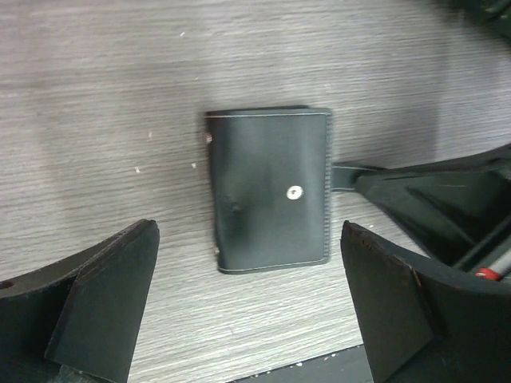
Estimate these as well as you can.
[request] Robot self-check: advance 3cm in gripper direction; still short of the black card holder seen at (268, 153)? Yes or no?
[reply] yes
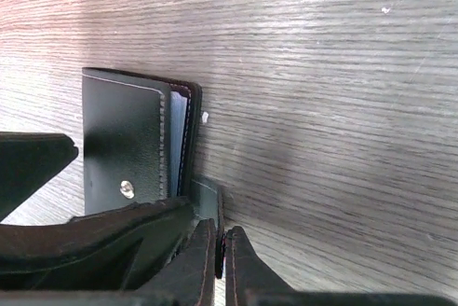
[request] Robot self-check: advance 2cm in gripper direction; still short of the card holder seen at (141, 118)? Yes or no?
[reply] yes
